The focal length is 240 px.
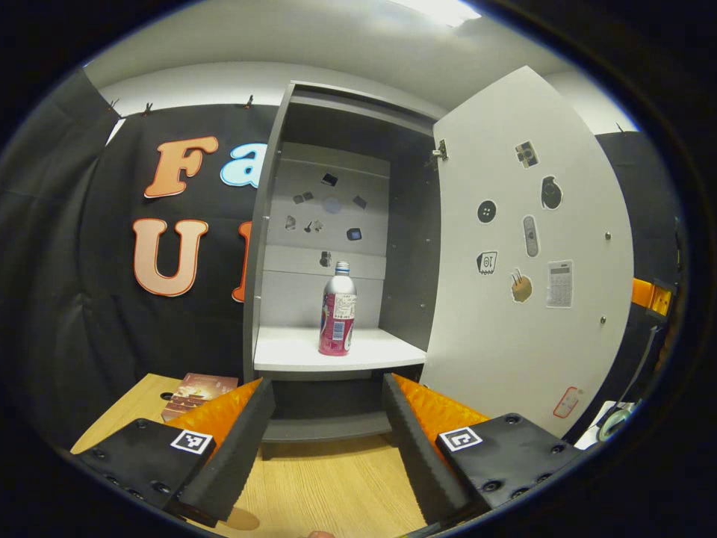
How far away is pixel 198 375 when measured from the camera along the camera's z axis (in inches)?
22.13

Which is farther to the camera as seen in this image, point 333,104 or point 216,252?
point 216,252

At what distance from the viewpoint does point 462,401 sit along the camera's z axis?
1.084ft

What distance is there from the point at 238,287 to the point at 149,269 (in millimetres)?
370

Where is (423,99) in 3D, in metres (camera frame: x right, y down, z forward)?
(0.478, -1.280, 1.182)

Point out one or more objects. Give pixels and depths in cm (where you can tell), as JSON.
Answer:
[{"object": "white shelf", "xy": [296, 351], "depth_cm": 43.9}, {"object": "cabinet", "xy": [326, 246], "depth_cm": 68.4}, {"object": "wooden table", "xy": [334, 486]}]

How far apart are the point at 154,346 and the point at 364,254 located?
88.9cm

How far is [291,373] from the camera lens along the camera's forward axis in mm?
638

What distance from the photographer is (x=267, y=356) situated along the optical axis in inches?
15.14

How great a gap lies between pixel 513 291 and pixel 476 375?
16.3 cm

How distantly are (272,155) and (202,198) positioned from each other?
55.9 centimetres

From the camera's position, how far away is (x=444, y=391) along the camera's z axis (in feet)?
1.255

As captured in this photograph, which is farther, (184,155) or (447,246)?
(184,155)

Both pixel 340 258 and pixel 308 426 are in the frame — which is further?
pixel 340 258

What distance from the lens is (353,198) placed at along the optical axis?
71.1 centimetres

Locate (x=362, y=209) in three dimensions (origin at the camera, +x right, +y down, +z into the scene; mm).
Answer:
(15, -205, 720)

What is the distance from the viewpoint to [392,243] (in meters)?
0.706

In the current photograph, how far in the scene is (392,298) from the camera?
26.35 inches
